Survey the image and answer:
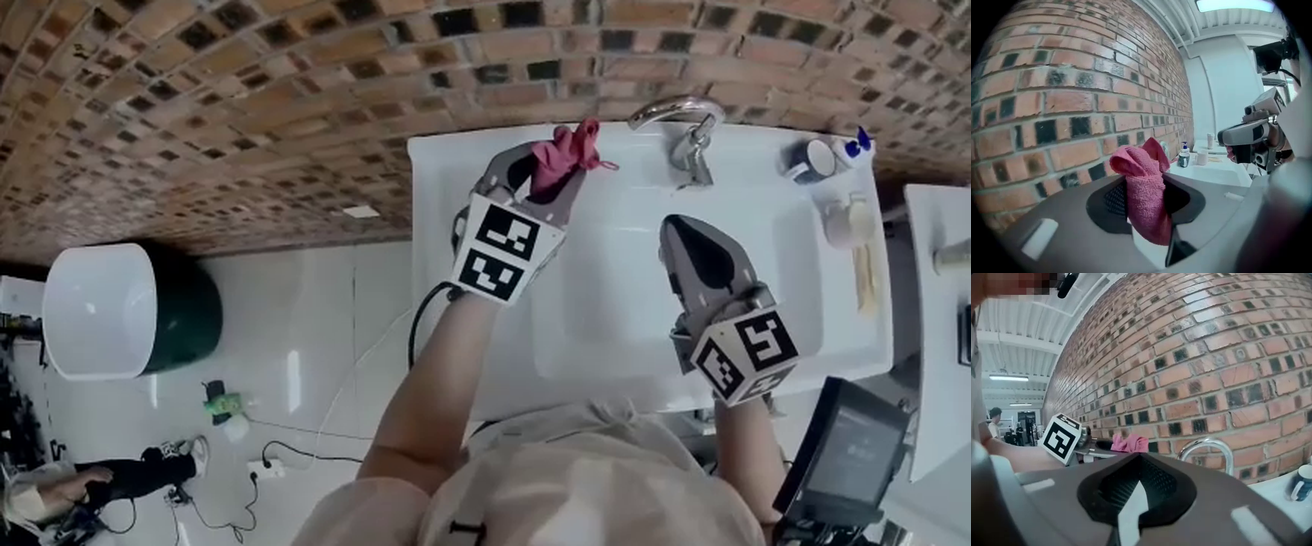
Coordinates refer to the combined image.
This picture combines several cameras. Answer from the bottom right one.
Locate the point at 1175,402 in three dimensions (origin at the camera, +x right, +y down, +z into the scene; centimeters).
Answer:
(11.3, -2.4, 31.4)

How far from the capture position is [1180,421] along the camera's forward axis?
305 mm

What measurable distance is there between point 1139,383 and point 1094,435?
46.0 centimetres

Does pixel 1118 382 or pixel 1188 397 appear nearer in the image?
pixel 1188 397

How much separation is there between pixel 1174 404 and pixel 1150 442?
0.579 ft

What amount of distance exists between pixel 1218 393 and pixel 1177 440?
0.195 m

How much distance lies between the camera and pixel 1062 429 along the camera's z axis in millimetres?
139

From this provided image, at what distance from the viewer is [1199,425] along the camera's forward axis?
0.274 metres

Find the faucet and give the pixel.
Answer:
(1226, 452)

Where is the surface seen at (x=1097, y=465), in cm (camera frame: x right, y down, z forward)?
(-3.7, 4.8, 7.2)

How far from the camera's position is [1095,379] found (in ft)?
1.872

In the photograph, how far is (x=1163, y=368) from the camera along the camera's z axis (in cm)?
33.0

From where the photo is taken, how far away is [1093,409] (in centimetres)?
59.6

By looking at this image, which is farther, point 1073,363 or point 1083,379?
point 1073,363

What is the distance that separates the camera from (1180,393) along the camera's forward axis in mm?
301

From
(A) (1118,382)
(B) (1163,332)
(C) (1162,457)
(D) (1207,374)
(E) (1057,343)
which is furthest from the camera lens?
(E) (1057,343)

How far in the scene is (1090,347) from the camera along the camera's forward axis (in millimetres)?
634

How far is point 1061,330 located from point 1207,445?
2.591 meters

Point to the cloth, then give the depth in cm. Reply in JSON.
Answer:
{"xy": [1129, 443], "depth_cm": 20.7}
